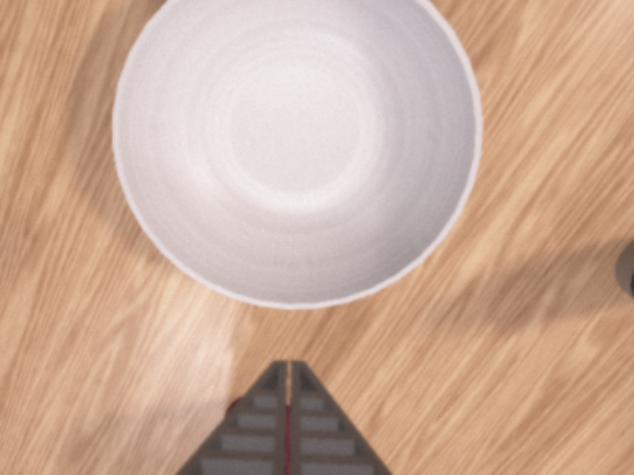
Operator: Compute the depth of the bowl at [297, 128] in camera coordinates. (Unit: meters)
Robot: roughly 0.261 m
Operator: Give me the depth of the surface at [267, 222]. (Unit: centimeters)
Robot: roughly 27.9 cm
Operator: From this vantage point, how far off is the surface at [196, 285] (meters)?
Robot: roughly 0.305 m
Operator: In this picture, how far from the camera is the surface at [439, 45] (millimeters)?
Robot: roughly 216 mm
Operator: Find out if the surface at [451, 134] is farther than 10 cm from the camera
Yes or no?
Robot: yes
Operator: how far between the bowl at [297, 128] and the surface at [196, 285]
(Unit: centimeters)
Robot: roughly 11.8 cm
